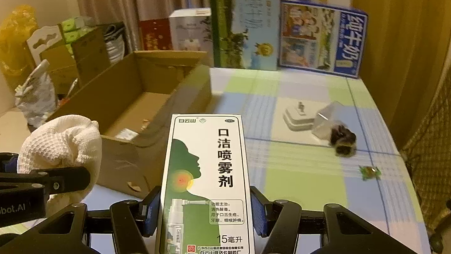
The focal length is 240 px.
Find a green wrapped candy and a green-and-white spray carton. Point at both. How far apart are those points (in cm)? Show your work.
Green wrapped candy: at (370, 172), depth ≈ 37.5 cm
Green-and-white spray carton: at (207, 184), depth ≈ 12.9 cm
Difference across the image ≈ 32.4 cm
Depth difference = 37.5 − 12.9 = 24.6 cm
Total distance = √(difference across the image² + depth difference²) = √(32.4² + 24.6²) = 40.7 cm
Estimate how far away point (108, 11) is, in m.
1.687
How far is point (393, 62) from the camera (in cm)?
66.0
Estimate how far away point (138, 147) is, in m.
0.304
